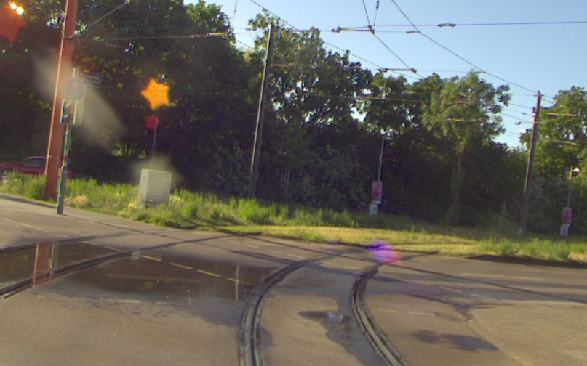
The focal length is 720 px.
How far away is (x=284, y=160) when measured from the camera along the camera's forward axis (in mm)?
52763

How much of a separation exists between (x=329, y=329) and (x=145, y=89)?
124 ft

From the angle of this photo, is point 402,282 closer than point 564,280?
Yes

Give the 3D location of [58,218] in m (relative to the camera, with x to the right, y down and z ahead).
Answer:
(-6.25, 0.92, 18.61)

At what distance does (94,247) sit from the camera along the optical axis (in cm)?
1380

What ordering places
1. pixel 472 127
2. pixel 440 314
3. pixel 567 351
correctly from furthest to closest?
pixel 472 127
pixel 440 314
pixel 567 351

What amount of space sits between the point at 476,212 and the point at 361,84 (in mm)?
18267

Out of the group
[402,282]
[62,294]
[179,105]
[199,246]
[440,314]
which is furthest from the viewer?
[179,105]

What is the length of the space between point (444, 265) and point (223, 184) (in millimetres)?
32887

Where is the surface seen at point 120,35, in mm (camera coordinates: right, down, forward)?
(-10827, -8838, 44136)

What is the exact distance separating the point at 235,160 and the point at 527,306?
39.7 meters

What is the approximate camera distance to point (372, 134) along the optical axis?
64.0 m

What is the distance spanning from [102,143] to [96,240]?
3286cm

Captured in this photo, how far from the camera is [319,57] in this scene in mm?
59085

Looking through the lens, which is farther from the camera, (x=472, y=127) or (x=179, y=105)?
(x=179, y=105)

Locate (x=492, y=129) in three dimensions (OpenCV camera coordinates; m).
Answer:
(11.13, -2.90, 41.61)

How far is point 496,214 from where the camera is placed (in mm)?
66724

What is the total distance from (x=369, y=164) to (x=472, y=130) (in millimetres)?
19739

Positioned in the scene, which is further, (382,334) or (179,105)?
(179,105)

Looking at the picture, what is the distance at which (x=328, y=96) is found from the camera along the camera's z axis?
56483 mm

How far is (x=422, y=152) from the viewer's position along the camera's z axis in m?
59.7

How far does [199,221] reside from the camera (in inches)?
889

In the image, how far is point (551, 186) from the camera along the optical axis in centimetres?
7196
